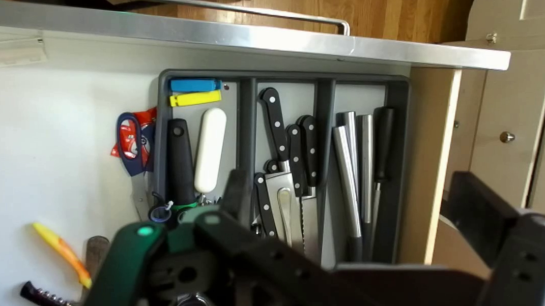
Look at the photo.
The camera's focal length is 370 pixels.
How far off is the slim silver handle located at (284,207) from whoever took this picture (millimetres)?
524 millimetres
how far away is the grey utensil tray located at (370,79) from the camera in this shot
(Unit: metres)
0.504 metres
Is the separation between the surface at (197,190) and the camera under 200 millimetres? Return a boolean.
false
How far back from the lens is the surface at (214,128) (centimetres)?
47.4 centimetres
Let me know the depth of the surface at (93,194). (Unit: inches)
19.2 inches
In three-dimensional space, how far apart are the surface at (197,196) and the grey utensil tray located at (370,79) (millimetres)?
282 millimetres
